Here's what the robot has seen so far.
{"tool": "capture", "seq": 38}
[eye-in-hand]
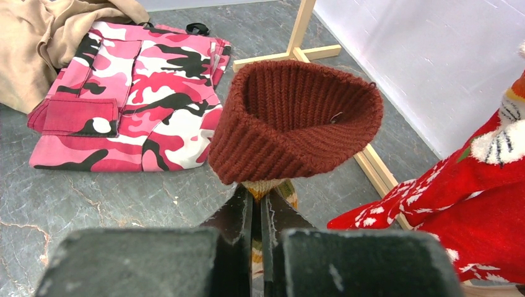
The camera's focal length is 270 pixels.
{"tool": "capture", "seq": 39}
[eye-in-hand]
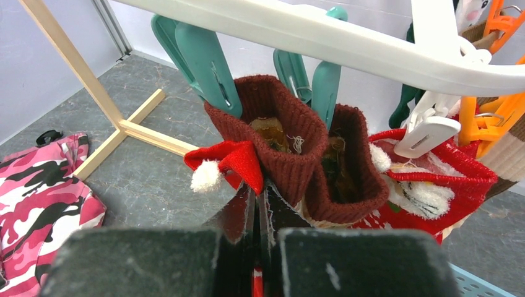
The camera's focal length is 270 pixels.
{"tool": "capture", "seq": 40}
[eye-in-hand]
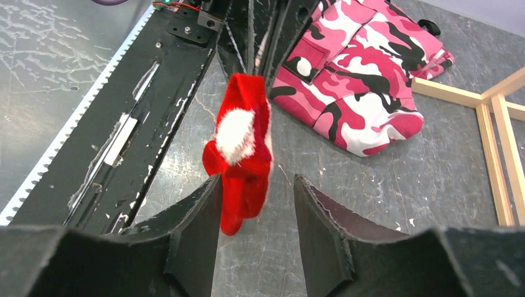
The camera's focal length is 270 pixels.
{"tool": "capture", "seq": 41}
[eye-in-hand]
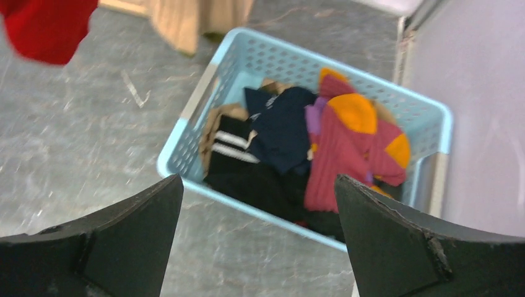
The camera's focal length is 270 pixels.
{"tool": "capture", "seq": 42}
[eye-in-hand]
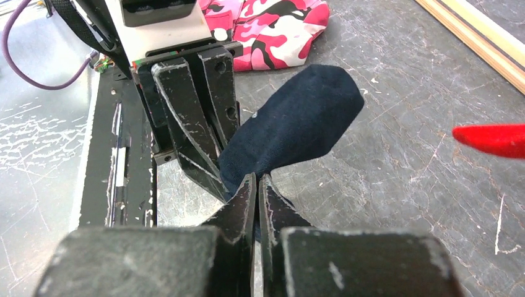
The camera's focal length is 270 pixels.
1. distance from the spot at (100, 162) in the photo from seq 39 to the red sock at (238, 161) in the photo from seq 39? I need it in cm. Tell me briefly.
Looks like 55.2 centimeters.
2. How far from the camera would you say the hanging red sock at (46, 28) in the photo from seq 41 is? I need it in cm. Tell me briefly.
Estimated at 17.3 centimeters.
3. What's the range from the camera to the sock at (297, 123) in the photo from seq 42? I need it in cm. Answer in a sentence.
The sock at (297, 123) in the photo from seq 42 sits about 16.3 centimeters away.
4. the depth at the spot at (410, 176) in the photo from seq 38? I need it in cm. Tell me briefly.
Depth: 49.0 centimeters.
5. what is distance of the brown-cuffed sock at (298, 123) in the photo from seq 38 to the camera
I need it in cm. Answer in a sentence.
I'd say 10.9 centimeters.
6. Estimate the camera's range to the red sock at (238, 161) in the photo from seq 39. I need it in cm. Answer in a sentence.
It's 11.5 centimeters away.
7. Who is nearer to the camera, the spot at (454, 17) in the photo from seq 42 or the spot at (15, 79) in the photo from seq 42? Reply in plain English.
Looks like the spot at (454, 17) in the photo from seq 42.
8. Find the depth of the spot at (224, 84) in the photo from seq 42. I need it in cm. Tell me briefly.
Somewhere near 18.3 centimeters.
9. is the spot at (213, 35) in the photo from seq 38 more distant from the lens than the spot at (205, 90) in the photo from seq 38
yes
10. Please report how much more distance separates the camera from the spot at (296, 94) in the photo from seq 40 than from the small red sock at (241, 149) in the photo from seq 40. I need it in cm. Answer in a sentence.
I'd say 26.3 centimeters.
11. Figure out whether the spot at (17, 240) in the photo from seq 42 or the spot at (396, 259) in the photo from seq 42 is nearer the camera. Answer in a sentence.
It's the spot at (396, 259) in the photo from seq 42.
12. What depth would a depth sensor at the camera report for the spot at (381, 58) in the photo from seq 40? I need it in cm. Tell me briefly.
About 42.6 centimeters.
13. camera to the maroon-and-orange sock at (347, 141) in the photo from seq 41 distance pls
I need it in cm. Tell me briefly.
32.0 centimeters or so.
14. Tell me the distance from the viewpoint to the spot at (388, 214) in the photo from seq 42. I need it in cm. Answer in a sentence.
The spot at (388, 214) in the photo from seq 42 sits about 30.7 centimeters away.
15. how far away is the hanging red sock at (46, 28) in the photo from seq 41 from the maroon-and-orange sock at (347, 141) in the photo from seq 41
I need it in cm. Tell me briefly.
~29.2 centimeters
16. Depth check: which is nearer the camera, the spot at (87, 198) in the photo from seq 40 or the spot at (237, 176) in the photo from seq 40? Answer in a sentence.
It's the spot at (237, 176) in the photo from seq 40.
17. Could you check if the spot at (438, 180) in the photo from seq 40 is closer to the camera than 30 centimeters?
no
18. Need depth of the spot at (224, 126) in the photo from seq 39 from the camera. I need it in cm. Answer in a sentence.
I'd estimate 13.1 centimeters.
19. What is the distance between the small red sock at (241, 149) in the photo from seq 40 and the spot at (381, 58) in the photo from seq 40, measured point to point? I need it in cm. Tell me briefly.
About 38.7 centimeters.
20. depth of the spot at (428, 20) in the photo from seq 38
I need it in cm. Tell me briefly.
Maybe 50.9 centimeters.
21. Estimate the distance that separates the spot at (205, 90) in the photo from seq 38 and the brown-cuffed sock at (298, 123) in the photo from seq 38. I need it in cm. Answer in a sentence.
It's about 41.4 centimeters.
